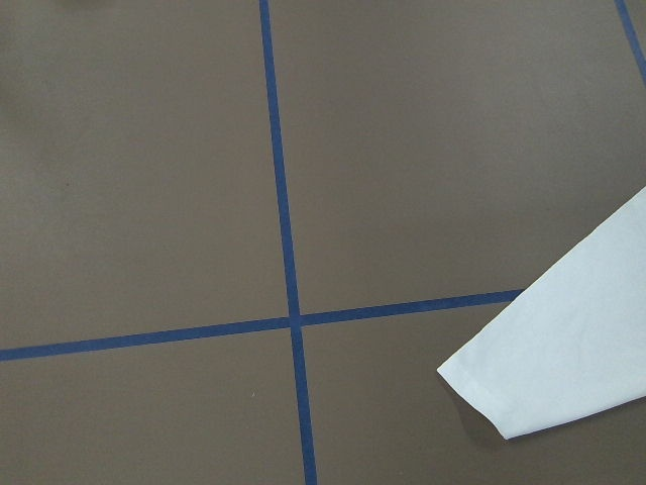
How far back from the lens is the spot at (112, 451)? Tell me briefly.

From where the picture was taken, the spot at (112, 451) is about 39.8 centimeters away.

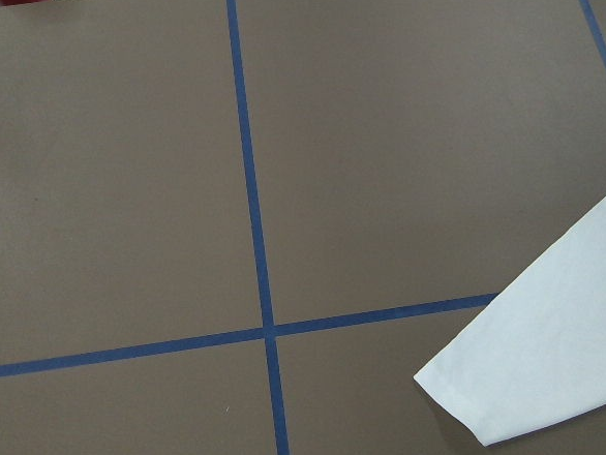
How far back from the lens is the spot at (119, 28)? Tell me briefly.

From where the picture was taken, the spot at (119, 28) is about 53.6 centimeters away.

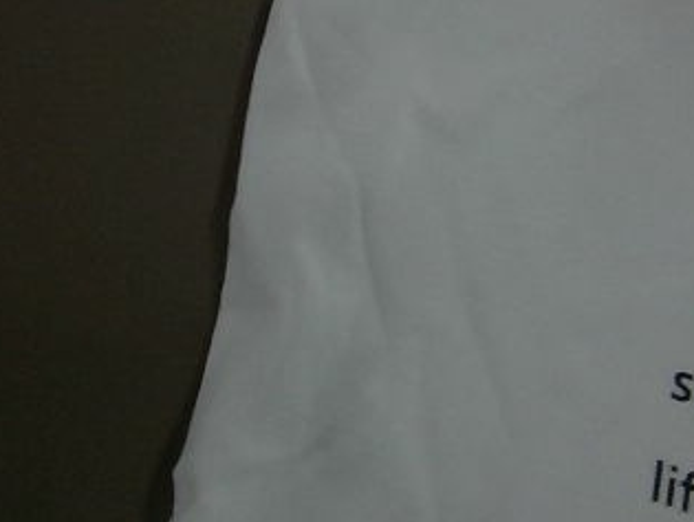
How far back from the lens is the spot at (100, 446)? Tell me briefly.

From where the picture was taken, the spot at (100, 446) is about 20.6 centimeters away.

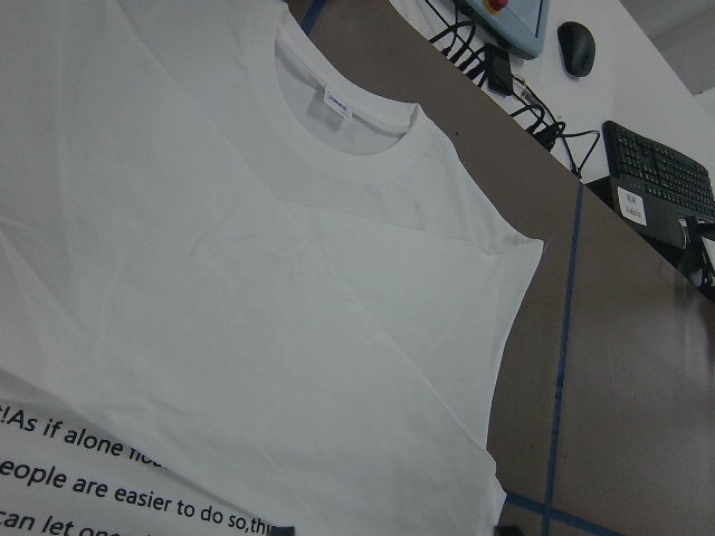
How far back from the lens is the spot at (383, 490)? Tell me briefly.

From where the picture was taken, the spot at (383, 490) is about 39.1 centimeters away.

